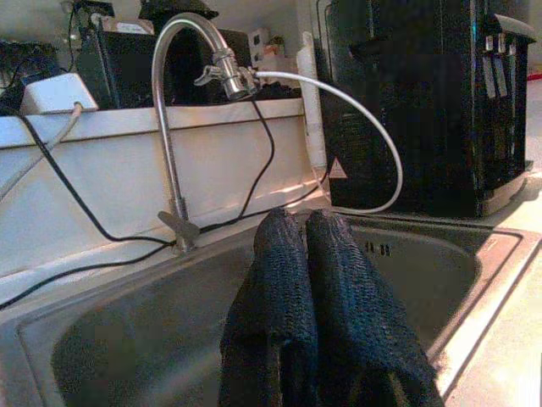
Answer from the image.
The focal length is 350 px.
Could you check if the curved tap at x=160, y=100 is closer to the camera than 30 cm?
No.

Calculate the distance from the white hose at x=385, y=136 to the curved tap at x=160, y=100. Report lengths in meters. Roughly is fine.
Around 0.33 m.

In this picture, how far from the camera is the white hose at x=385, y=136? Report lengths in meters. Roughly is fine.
Around 0.47 m.

